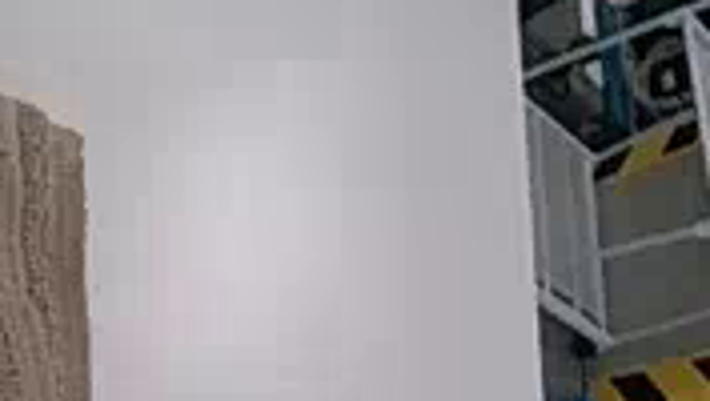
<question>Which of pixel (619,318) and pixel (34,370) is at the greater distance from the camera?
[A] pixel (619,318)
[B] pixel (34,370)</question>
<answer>A</answer>
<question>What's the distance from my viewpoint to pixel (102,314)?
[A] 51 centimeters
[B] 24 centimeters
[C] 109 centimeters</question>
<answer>B</answer>
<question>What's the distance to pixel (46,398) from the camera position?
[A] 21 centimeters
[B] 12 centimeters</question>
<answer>A</answer>
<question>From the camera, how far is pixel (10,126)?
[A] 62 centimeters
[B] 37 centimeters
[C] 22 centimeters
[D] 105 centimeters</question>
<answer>C</answer>
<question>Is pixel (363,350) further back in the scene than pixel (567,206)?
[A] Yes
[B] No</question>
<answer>B</answer>
